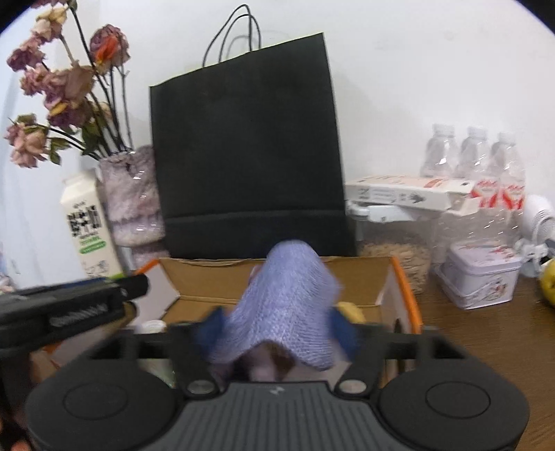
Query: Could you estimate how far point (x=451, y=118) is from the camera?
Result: 0.290 m
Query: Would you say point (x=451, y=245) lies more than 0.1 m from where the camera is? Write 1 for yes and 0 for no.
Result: 1
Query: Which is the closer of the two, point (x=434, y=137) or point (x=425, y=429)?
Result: point (x=425, y=429)
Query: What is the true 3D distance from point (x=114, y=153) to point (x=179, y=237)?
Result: 0.170 m
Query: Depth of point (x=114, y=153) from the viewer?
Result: 0.309 m
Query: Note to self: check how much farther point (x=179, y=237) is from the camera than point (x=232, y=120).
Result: 0.079 m
